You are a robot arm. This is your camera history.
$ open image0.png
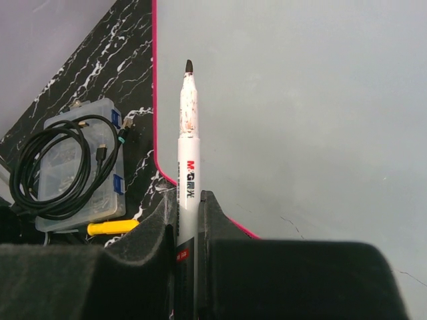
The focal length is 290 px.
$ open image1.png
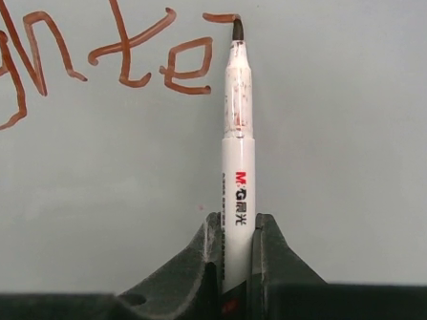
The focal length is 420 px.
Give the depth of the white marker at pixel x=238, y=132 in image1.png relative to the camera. 4.7 inches
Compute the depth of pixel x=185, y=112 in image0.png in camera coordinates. 4.8 inches
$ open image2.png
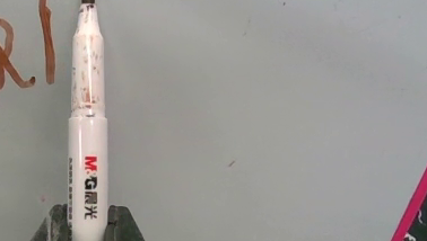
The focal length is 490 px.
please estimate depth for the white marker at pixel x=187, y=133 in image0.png 4.7 inches
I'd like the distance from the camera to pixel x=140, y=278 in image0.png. 1.8 inches
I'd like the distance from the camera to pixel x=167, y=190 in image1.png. 6.9 inches
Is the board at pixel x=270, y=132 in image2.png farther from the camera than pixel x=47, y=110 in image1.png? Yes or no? yes
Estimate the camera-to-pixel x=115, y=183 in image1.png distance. 7.0 inches
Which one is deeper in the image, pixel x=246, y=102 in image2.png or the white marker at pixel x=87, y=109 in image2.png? pixel x=246, y=102 in image2.png
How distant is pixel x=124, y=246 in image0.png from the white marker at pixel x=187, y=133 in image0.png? 2.3 inches
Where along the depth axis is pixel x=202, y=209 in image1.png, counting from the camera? 7.1 inches
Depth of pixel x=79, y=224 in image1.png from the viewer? 7.7 inches
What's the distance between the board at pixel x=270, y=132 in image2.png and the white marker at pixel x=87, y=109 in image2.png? 3.7 inches
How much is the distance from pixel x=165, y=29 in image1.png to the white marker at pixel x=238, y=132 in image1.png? 1.6 inches
